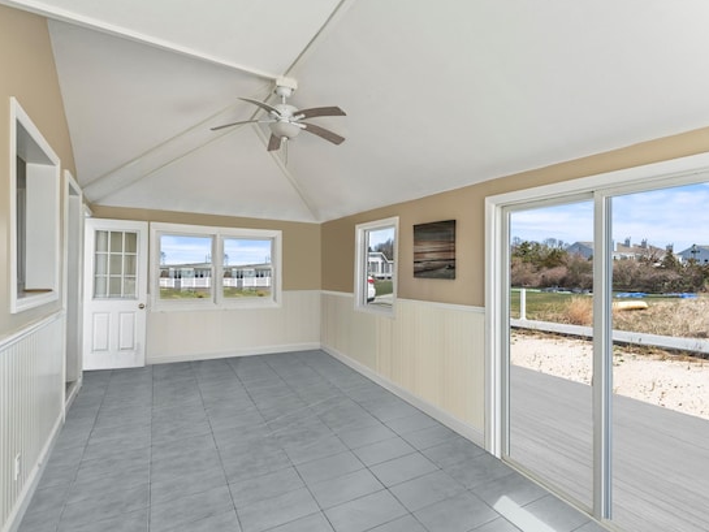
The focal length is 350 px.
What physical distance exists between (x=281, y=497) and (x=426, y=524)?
2.99 feet

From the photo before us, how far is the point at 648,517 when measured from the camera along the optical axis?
212 cm

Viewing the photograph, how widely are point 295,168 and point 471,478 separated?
4061mm

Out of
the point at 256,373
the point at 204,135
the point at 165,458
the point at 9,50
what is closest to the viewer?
the point at 9,50

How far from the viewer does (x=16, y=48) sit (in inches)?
75.2

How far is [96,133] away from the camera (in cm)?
346

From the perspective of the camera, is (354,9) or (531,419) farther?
(531,419)

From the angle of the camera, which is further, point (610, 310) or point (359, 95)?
point (359, 95)

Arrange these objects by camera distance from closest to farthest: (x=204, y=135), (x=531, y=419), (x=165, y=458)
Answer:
(x=165, y=458) < (x=531, y=419) < (x=204, y=135)

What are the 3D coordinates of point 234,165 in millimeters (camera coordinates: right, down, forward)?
(-1645, -1365, 4735)

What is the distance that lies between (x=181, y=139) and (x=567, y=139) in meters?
3.72

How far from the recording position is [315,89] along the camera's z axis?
307cm

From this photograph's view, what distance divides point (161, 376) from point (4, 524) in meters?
2.98

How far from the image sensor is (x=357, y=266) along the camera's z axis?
16.8 ft

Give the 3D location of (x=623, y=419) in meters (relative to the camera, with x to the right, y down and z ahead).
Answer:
(2.15, 1.24, 2.91)

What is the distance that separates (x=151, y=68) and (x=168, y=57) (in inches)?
9.0

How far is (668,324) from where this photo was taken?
206 cm

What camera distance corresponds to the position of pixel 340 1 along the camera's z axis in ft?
7.19

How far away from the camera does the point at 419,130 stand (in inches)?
117

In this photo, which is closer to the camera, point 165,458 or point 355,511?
point 355,511

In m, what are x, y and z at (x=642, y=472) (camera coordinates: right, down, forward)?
(1.92, 1.39, 2.43)

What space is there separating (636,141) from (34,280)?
4.29 m

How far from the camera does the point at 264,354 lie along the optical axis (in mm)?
5828
